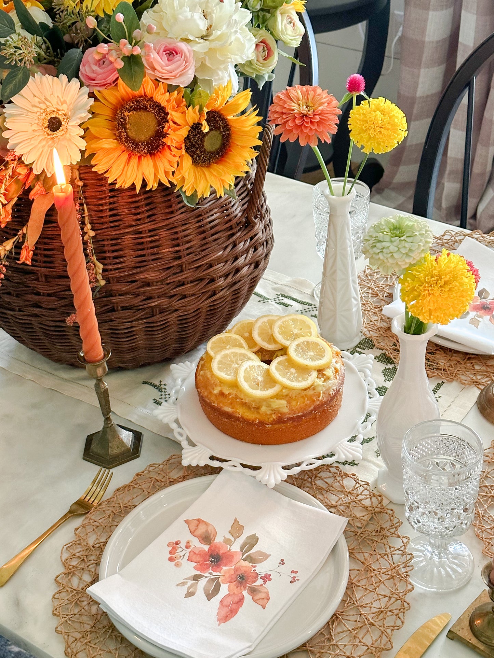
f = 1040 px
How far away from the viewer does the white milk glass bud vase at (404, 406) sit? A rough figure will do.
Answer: about 4 feet
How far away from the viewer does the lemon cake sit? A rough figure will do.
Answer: about 4 feet
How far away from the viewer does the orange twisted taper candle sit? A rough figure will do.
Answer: about 4 feet
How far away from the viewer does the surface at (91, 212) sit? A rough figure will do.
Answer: about 4 feet
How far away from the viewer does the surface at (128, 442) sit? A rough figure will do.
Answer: about 4 feet
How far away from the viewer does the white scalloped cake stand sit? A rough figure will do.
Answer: about 4 feet
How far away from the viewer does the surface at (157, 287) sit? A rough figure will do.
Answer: about 4 feet
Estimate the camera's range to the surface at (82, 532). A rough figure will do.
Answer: about 4 feet
